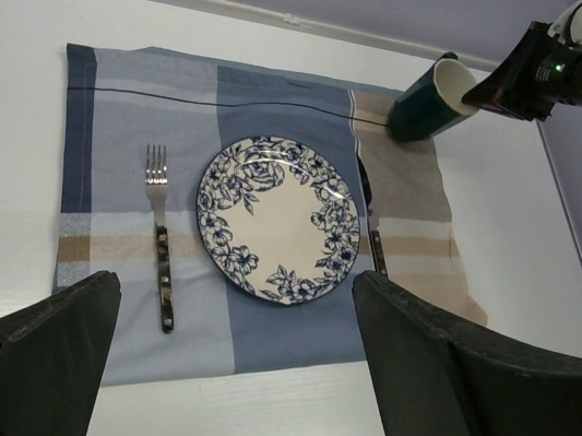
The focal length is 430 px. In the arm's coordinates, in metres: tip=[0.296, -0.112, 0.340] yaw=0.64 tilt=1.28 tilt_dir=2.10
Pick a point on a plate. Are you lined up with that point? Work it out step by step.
Plate: at (277, 219)
Going straight down, the gripper lands at: (140, 357)
Gap right in the image ≈ 0.150 m
Gap up in the image ≈ 0.169 m
Image right, in the arm's axes = (cos(yaw), sin(yaw)) = (cos(0.64), sin(0.64)) = (0.802, 0.597)
Image up, in the arm's axes = (-sin(yaw), cos(yaw)) = (-0.597, 0.802)
Move = gap right × image right + gap up × image up = 0.150 × (0.802, 0.597) + 0.169 × (-0.597, 0.802) = (0.019, 0.225) m
Target = tip + move = (0.296, -0.112) + (0.019, 0.225) = (0.315, 0.113) m
Distance to move = √(0.019² + 0.225²) = 0.226 m
Lined up (within 0.02 m)? 0.226 ≥ 0.02, so no
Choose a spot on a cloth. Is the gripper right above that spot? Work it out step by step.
Cloth: at (132, 99)
Going straight down, the gripper lands at: (140, 357)
Gap right in the image ≈ -0.037 m
Gap up in the image ≈ 0.295 m
Image right, in the arm's axes = (cos(yaw), sin(yaw)) = (cos(0.64), sin(0.64)) = (0.802, 0.597)
Image up, in the arm's axes = (-sin(yaw), cos(yaw)) = (-0.597, 0.802)
Move = gap right × image right + gap up × image up = -0.037 × (0.802, 0.597) + 0.295 × (-0.597, 0.802) = (-0.206, 0.215) m
Target = tip + move = (0.296, -0.112) + (-0.206, 0.215) = (0.090, 0.103) m
Distance to move = √((-0.206)² + 0.215²) = 0.298 m
Lined up (within 0.02 m)? 0.298 ≥ 0.02, so no
